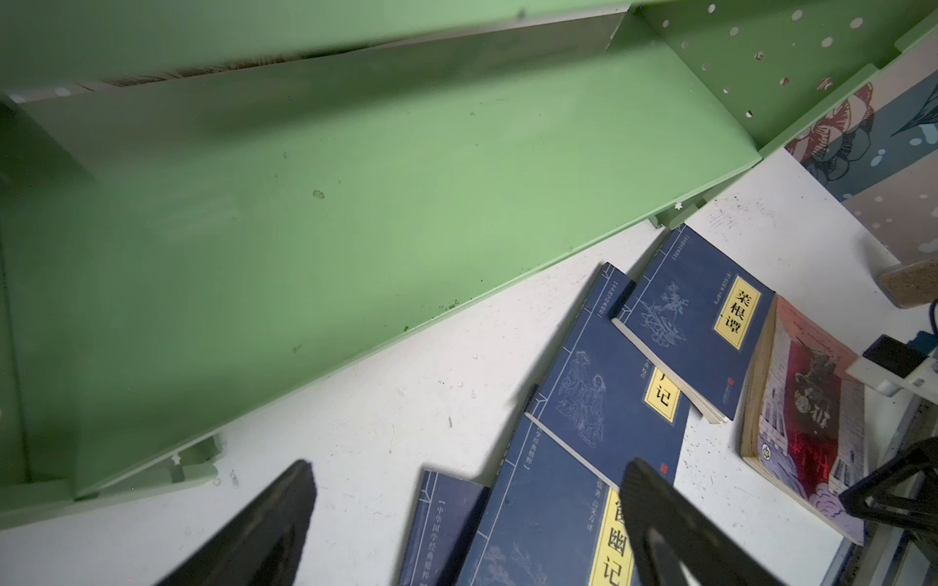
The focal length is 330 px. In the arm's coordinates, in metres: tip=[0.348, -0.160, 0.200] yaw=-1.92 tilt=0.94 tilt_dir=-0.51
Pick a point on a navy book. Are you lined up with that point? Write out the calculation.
Navy book: pixel (451, 501)
Spot straight below the gripper: (419, 465)
Offset right in the picture ≈ 0.024 m
Offset up in the picture ≈ -0.023 m
Picture right, in the arm's axes = (cos(yaw), sin(yaw)) = (cos(-1.92), sin(-1.92)) = (-0.342, -0.940)
Picture up, in the arm's axes = (-sin(yaw), cos(yaw)) = (0.940, -0.342)
Move = offset right · picture right + offset up · picture up = 0.024 · (-0.342, -0.940) + (-0.023) · (0.940, -0.342) = (-0.030, -0.015) m
Target = tip + move = (0.348, -0.160) + (-0.030, -0.015) = (0.318, -0.175) m
Distance to move = √((-0.030)² + (-0.015)²) = 0.034 m
Lined up (within 0.02 m)? 0.034 ≥ 0.02, so no
